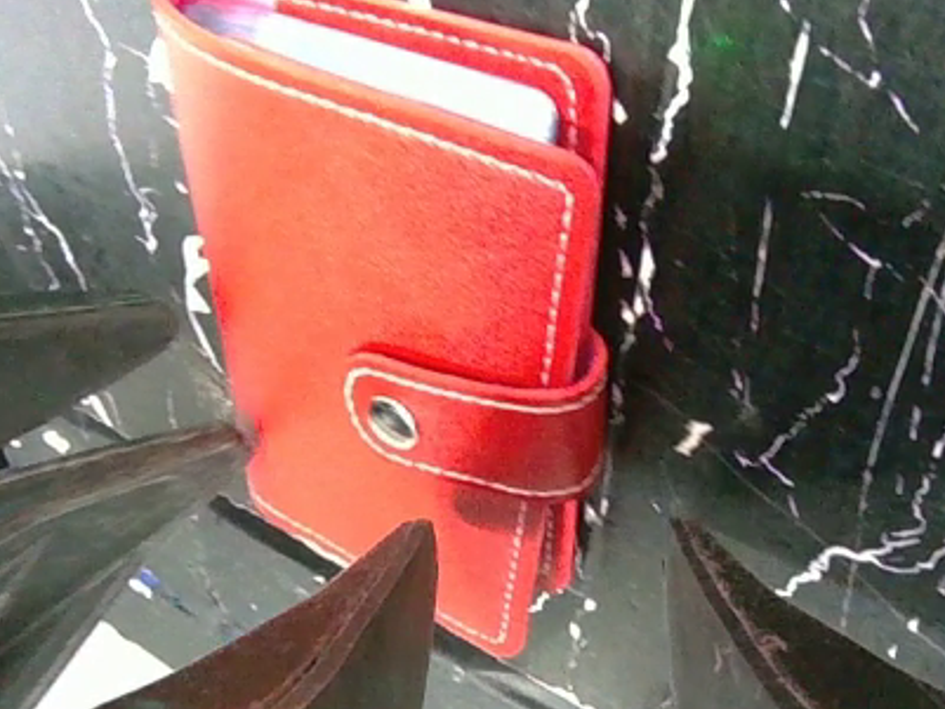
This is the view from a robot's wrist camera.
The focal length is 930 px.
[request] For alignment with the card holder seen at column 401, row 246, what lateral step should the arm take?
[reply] Left by 0.020 m.
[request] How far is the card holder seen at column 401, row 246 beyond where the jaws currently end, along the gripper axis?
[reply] 0.021 m.
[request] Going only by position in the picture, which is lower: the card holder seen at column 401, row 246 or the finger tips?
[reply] The finger tips.
